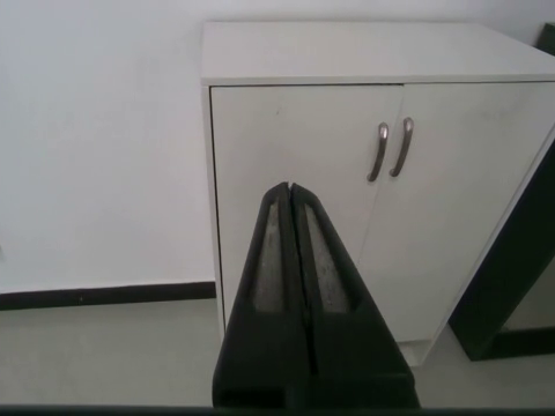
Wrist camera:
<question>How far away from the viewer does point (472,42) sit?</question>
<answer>The camera is 61.2 cm from point (472,42).</answer>
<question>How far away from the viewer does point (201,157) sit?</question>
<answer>The camera is 81.5 cm from point (201,157).</answer>
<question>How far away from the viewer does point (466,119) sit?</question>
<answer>The camera is 52.8 cm from point (466,119).</answer>
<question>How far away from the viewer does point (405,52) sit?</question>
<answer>The camera is 54.1 cm from point (405,52).</answer>
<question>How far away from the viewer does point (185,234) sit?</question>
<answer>The camera is 94.9 cm from point (185,234).</answer>
